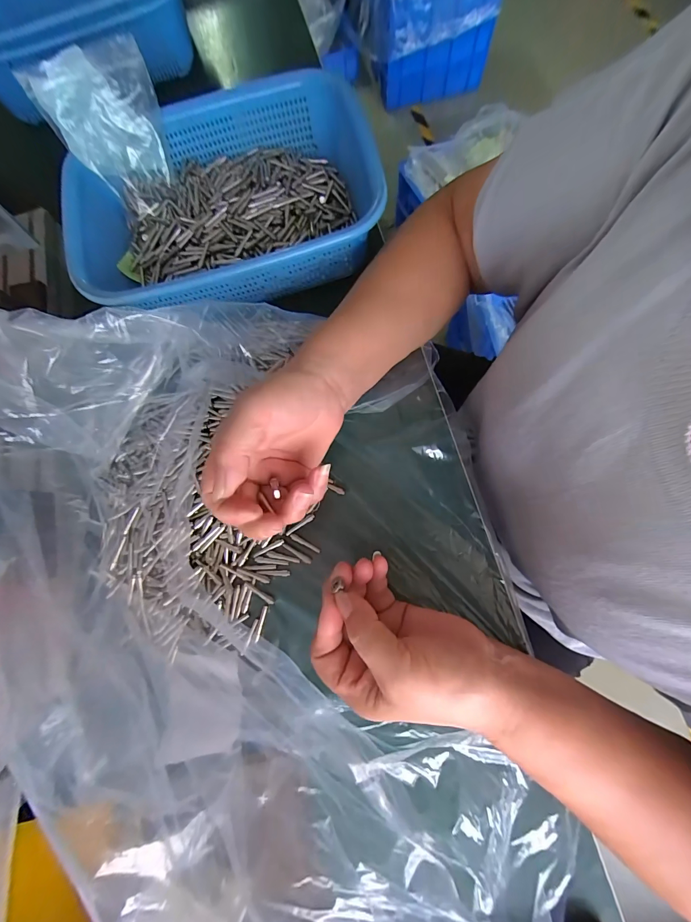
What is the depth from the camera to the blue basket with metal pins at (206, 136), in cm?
34.9
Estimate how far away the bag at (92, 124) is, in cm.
34.2
